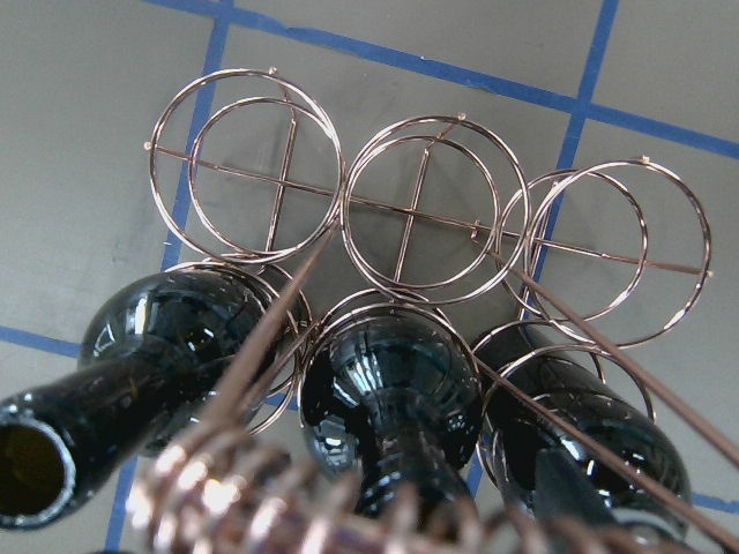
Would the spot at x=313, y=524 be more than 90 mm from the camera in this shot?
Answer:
yes
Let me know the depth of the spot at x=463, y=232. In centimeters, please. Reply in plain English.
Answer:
Seen from the camera, the spot at x=463, y=232 lies at a depth of 35.6 cm.
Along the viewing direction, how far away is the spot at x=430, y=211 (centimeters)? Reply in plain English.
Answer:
The spot at x=430, y=211 is at a depth of 35.4 cm.
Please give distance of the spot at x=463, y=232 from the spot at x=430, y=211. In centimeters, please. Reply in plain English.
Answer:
A string stretched from the spot at x=463, y=232 to the spot at x=430, y=211 would measure 2.6 cm.
